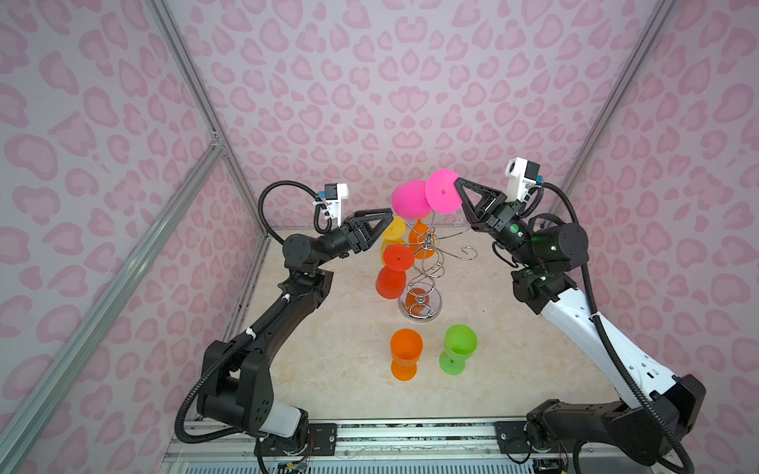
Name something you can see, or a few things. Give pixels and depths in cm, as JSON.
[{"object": "green wine glass", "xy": [460, 341], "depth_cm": 79.8}, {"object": "chrome wire glass rack", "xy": [421, 302], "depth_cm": 98.6}]
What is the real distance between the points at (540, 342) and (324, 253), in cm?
72.9
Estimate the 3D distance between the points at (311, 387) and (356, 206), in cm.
66.7
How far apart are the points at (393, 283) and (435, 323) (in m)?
0.247
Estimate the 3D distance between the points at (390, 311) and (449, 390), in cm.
29.7
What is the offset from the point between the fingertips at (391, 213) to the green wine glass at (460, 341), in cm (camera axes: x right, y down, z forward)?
18.8, 32.3, 17.6
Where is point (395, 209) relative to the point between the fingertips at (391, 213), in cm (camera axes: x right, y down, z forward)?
1.0, -1.5, 3.2
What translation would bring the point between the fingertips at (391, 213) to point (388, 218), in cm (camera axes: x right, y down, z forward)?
-0.5, 1.3, -3.6
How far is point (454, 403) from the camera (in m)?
0.807
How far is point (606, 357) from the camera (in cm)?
44.3
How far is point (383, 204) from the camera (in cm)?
117.9
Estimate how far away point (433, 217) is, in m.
0.806
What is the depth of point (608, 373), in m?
0.451
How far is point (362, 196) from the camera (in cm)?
114.9
